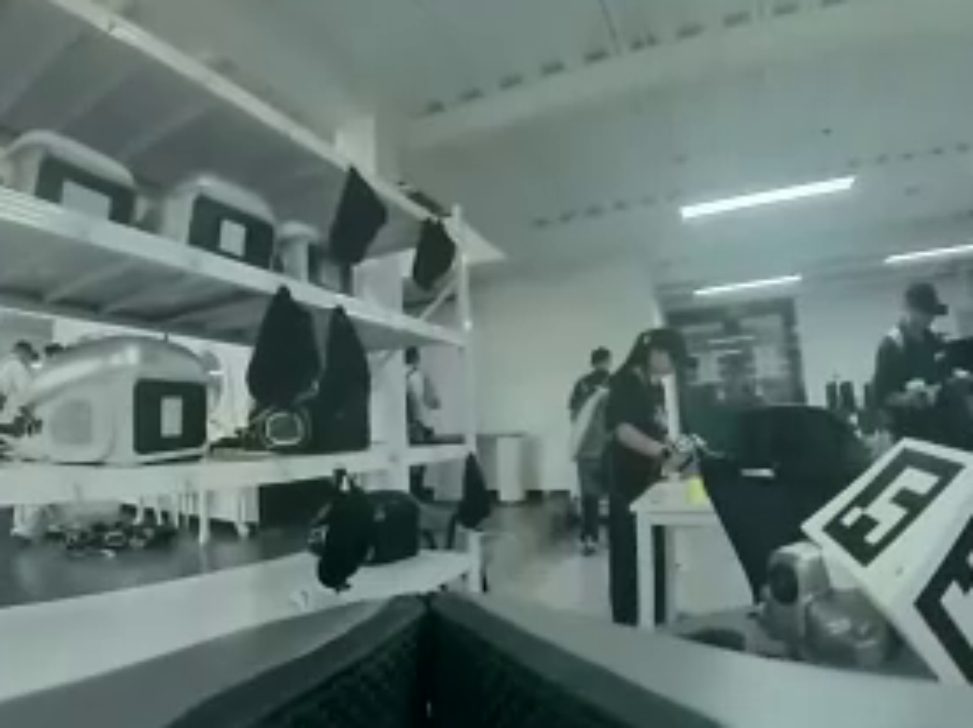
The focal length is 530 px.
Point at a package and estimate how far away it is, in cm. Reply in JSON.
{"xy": [211, 215], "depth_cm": 113.3}
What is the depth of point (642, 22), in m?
2.120
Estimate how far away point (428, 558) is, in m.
1.922
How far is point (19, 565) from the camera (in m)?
2.529
